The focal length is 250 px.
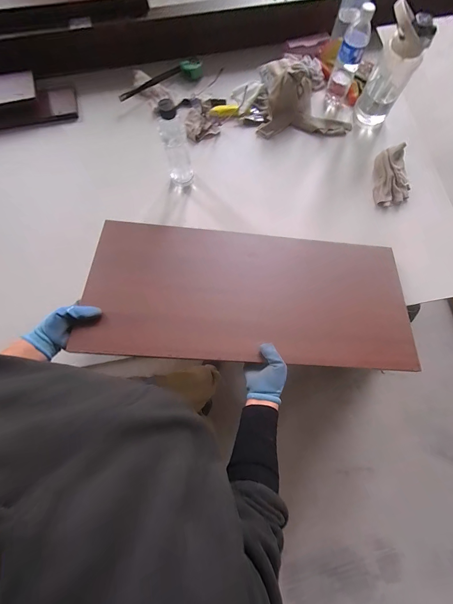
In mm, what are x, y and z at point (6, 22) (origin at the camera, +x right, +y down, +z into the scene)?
(-630, -803, 746)

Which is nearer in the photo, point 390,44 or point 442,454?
point 390,44

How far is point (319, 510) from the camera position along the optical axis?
130.7cm

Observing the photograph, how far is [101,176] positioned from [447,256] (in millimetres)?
1161

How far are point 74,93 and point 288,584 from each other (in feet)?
6.545

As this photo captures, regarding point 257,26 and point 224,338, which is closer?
point 224,338

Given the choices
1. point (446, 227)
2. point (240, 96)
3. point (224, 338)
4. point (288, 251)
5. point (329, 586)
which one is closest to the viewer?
point (224, 338)

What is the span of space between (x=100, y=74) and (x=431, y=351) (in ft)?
6.550

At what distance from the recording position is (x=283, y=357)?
1.775ft

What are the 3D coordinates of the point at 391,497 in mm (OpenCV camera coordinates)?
(809, 956, 1221)

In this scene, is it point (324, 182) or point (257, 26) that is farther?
point (257, 26)

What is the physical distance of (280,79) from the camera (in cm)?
73.9

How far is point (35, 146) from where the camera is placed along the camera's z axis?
859 mm

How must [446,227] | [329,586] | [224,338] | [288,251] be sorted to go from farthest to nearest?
1. [329,586]
2. [446,227]
3. [288,251]
4. [224,338]

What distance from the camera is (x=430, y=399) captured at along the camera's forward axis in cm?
135.9

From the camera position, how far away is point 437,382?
1.378 metres

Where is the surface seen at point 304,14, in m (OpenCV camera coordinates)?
(0.287, -1.049, 0.903)

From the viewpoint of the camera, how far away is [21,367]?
0.947ft

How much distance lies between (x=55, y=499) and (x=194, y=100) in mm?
1007

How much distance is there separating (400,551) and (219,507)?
1.607 m

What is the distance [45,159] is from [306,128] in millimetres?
893

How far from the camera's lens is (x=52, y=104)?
771 millimetres

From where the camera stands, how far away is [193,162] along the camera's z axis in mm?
757
